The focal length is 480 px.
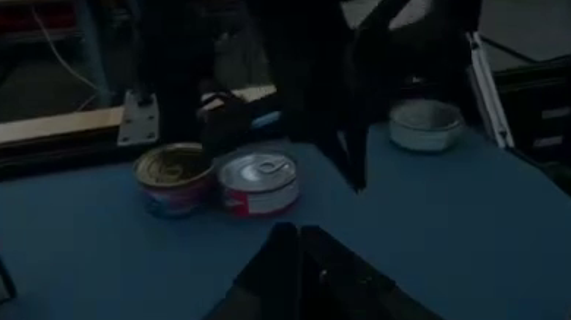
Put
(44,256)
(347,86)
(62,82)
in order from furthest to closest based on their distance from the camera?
(62,82), (44,256), (347,86)

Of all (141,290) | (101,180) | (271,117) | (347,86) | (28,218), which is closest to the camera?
(347,86)

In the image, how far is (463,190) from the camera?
0.491 m

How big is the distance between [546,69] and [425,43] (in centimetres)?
50.6

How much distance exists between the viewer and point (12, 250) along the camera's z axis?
1.438ft

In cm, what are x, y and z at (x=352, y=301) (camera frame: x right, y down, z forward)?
(1.0, 2.1, 7.0)

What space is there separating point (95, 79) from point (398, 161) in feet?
9.326

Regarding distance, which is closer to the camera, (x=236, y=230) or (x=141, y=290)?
(x=141, y=290)

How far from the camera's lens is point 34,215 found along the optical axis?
1.597 ft

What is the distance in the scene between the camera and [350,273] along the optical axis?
3.13 inches

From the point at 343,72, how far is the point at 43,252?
1.110 ft

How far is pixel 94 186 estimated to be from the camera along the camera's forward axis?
533 millimetres

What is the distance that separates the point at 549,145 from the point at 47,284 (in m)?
0.684

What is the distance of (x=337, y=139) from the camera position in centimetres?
34.3

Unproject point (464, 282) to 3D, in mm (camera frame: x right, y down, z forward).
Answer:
(143, 98, 383)

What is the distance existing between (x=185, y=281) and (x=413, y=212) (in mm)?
225

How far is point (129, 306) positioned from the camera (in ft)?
1.226

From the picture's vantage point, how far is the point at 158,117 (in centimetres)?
58.5

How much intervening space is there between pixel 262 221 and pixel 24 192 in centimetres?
28.5

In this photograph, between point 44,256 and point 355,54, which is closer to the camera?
point 355,54

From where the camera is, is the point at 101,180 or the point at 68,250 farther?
the point at 101,180

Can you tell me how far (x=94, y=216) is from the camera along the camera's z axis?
482mm

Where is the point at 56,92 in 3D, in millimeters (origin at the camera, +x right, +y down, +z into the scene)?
(-1502, -442, 3039)
